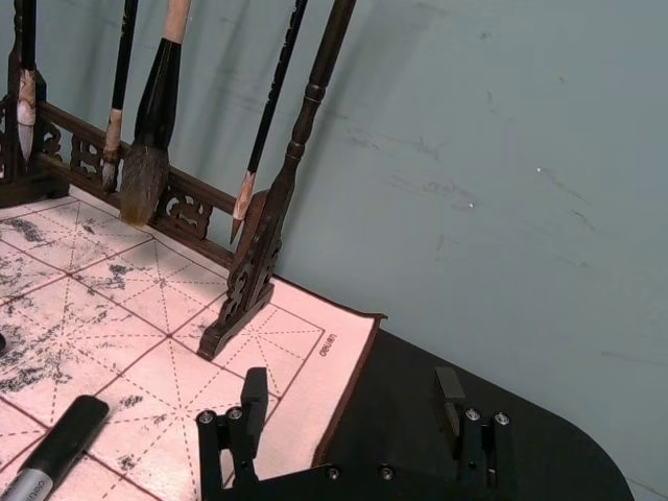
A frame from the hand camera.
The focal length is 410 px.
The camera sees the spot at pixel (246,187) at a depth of 28.6 centimetres.
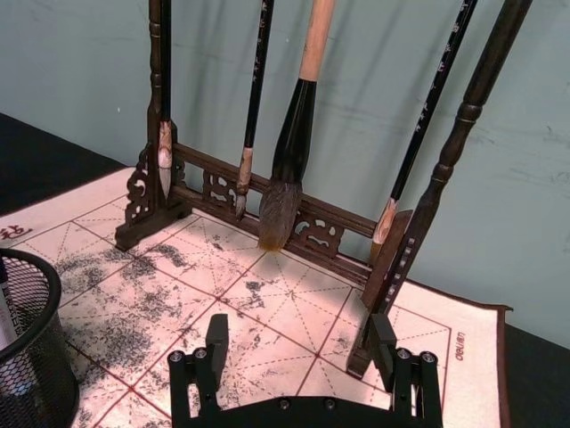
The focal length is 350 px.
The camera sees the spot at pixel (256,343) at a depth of 27.9 centimetres.
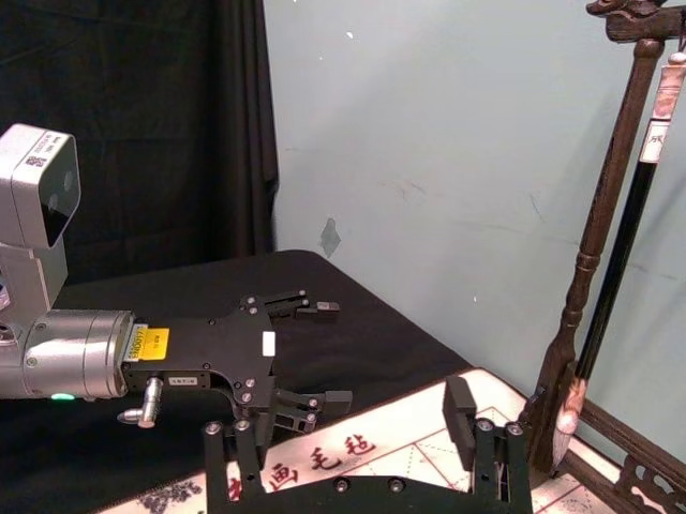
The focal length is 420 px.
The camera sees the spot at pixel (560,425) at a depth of 27.1 centimetres.
